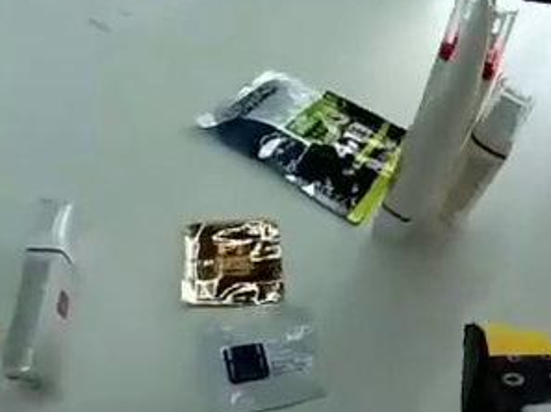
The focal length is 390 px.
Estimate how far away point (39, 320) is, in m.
0.181
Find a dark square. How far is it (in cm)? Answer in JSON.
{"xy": [260, 364], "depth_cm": 19.5}
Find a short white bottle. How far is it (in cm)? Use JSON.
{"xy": [486, 147], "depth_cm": 20.1}
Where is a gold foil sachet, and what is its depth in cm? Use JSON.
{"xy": [232, 260], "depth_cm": 24.2}
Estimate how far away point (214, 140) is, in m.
0.322
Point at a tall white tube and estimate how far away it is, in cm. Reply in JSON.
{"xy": [444, 112], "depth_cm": 16.7}
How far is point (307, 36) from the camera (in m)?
0.455
